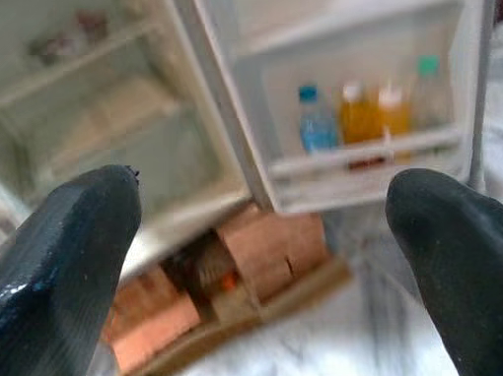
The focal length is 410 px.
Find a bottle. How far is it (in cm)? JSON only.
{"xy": [319, 126], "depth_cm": 66.5}
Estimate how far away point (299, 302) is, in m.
0.887
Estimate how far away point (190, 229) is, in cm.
86.1
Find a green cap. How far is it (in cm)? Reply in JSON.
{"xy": [428, 62], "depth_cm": 60.2}
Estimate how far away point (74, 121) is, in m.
0.848
